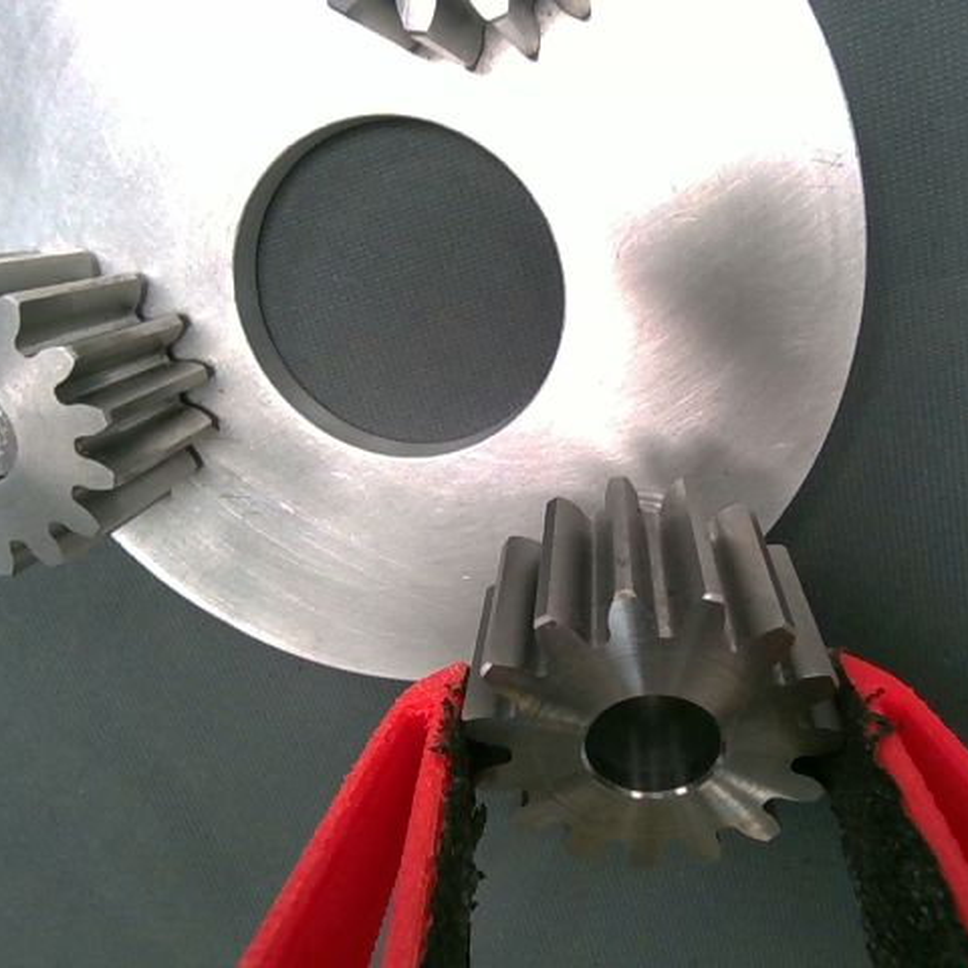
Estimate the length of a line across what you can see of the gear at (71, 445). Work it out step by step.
Real size: about 4.3 cm
Endpoints: (71, 253), (71, 553)
Size in the image = 553 - 253 = 300 px
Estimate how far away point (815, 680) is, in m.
0.08
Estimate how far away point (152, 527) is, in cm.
13.2
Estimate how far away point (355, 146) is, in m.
0.11
